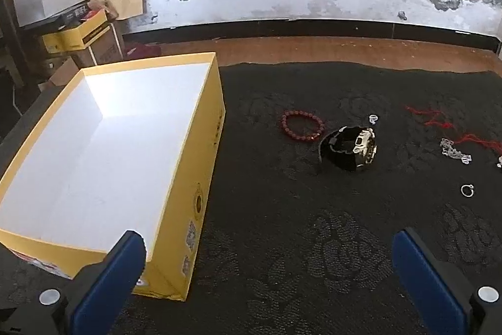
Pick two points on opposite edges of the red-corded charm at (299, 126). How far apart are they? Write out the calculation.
Physical size ≈ 6.5 cm
Edge pixels: (281, 126), (324, 126)
Size in the image = 324 - 281 = 43 px
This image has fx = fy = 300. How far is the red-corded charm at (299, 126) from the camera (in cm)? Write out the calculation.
Distance from the camera = focal length * physical size / size in the image = 300 * 6.5 / 43 = 45.3 cm
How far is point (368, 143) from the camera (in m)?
0.367
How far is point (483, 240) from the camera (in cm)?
28.9
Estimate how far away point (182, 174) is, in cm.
27.2
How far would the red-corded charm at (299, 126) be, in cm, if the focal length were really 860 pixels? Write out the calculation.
Distance from the camera = focal length * physical size / size in the image = 860 * 6.5 / 43 = 130.0 cm
